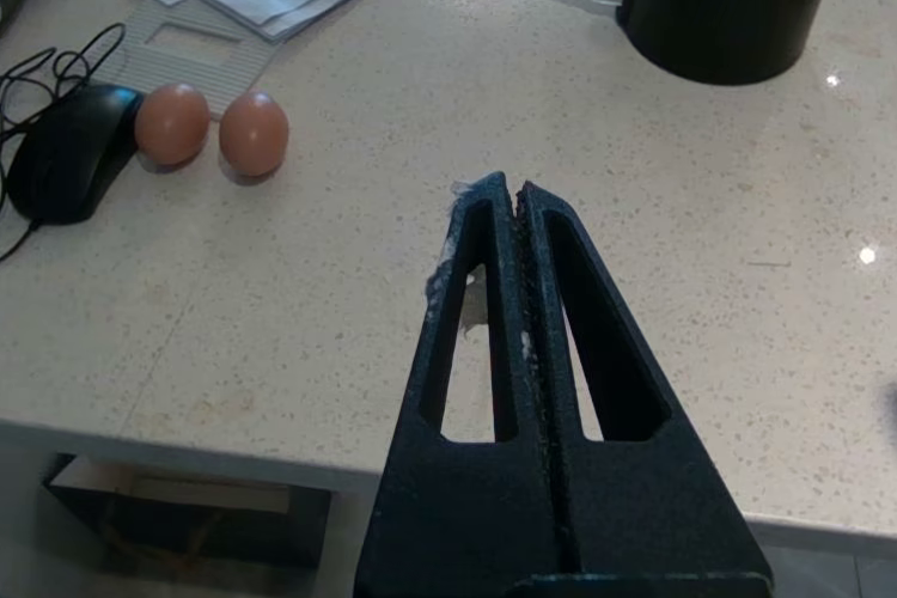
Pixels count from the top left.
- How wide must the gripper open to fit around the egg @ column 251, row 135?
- My estimate is 4.2 cm.
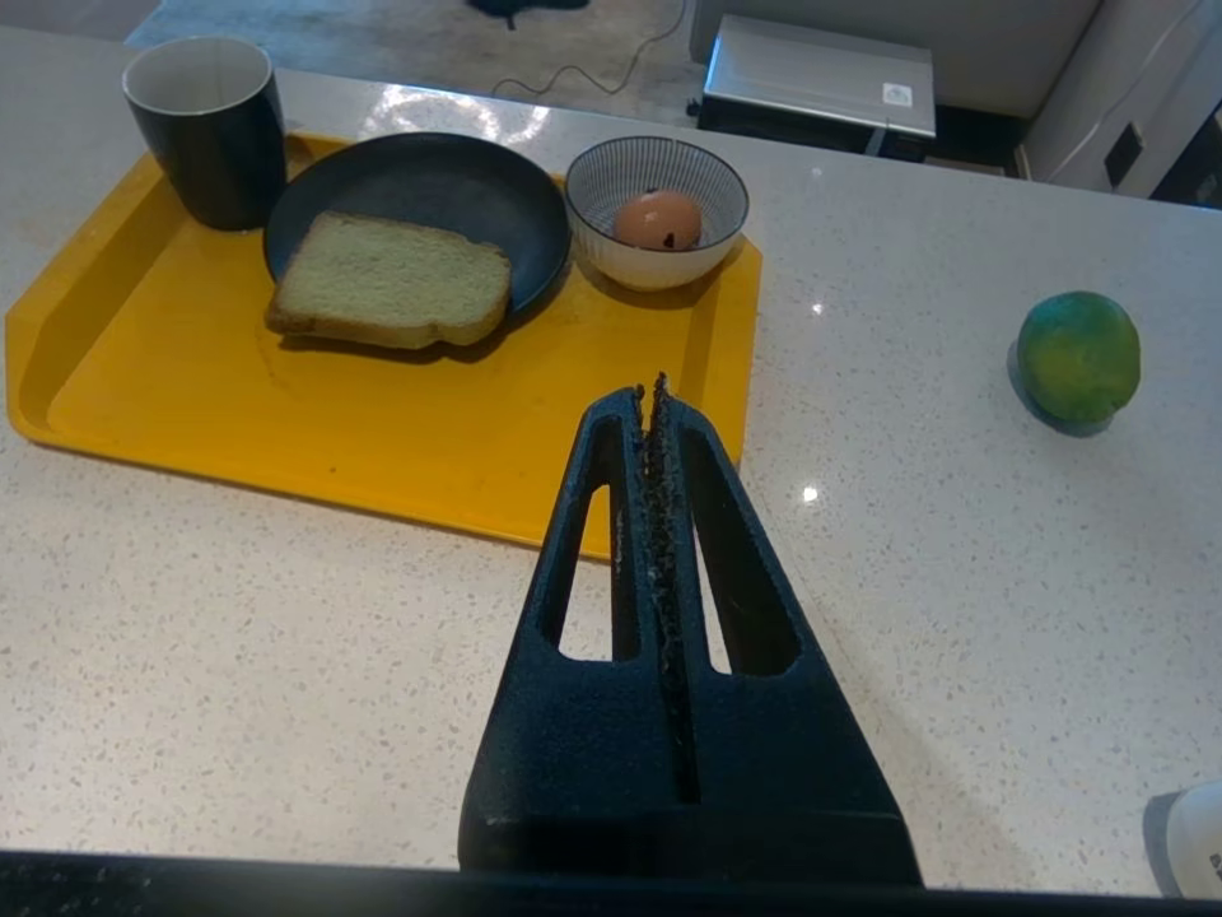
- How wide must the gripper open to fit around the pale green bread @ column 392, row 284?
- My estimate is 13.5 cm.
